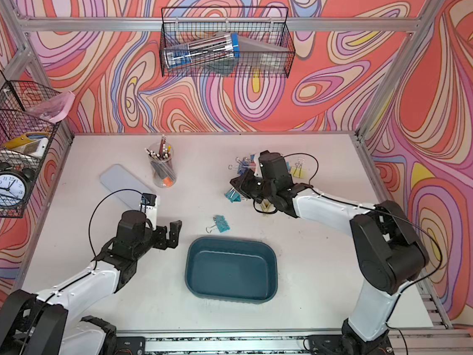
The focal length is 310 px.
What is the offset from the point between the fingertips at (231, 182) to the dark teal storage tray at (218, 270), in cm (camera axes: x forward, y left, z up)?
-6.1, 4.4, -25.0
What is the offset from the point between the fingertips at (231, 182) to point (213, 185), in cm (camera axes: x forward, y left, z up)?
12.2, 5.1, -1.7
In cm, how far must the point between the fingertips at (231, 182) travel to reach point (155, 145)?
27.1
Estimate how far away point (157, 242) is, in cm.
79.8
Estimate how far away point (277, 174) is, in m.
0.748
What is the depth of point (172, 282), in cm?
86.1
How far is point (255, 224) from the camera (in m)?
0.980
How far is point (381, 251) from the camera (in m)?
0.495
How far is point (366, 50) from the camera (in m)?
1.005
